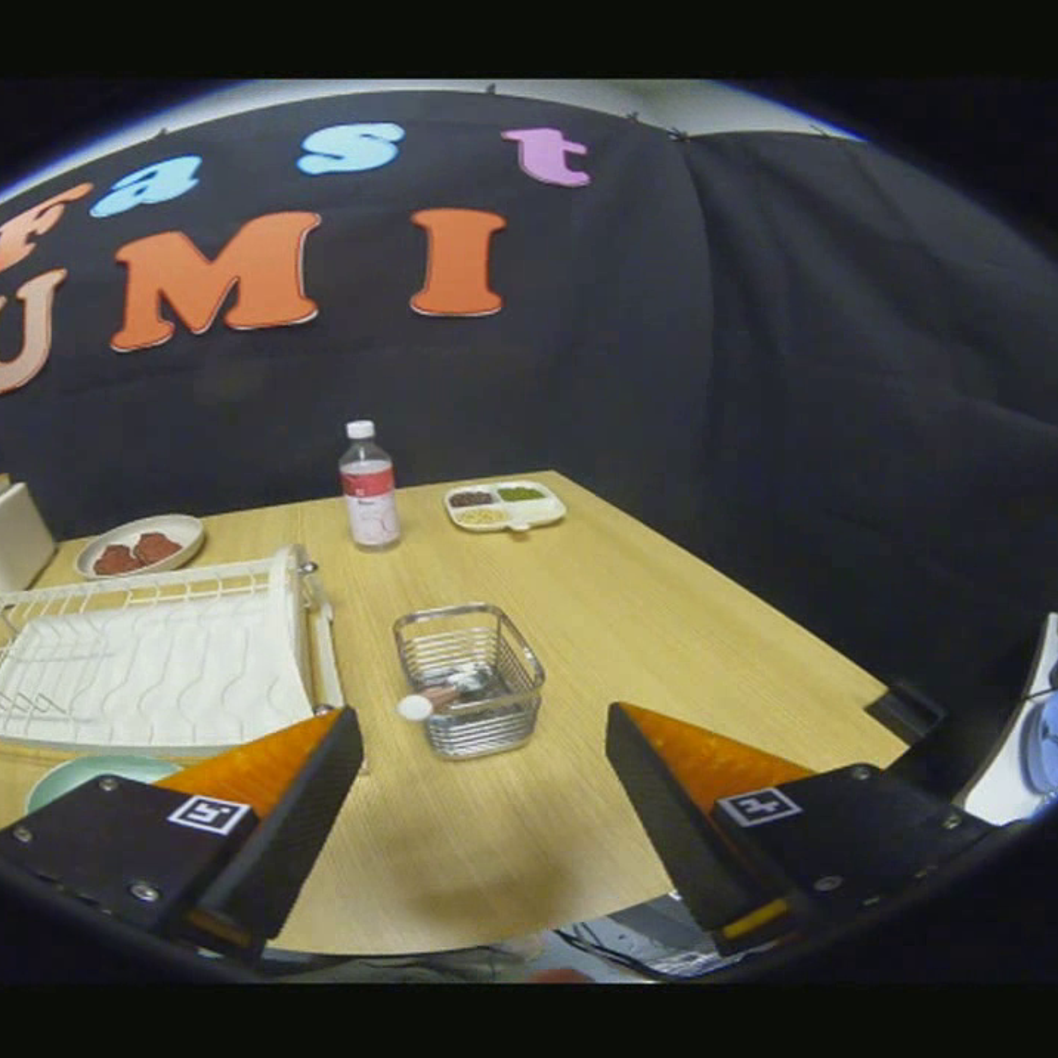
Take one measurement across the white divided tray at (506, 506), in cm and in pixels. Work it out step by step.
Real size ≈ 15.6 cm
Opposite edges: (447, 509), (563, 504)
Size in the image = √((563 − 447)² + (509 − 504)²) = 116 px
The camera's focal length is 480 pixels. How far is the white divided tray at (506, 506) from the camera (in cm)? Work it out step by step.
Depth = focal length × real size / size in the image = 480 × 15.6 / 116 = 64.6 cm
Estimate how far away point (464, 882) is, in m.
0.198
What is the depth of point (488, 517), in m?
0.602
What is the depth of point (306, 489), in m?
0.766
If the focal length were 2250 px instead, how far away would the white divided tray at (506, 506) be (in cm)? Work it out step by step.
Depth = focal length × real size / size in the image = 2250 × 15.6 / 116 = 302.6 cm
